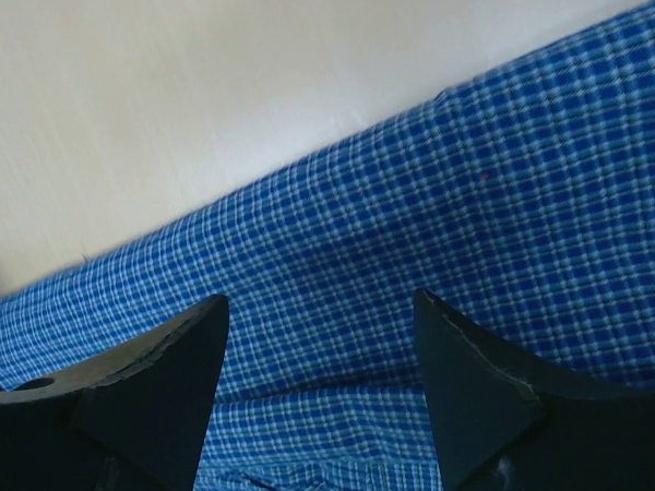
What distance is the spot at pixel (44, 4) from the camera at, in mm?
around 197 mm

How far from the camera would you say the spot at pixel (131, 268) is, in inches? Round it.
around 8 in

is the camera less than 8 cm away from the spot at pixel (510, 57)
nope

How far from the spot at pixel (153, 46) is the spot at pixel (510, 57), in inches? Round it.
around 6 in

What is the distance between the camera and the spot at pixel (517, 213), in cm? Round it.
around 14 cm

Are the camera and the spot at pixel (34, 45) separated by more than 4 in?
yep

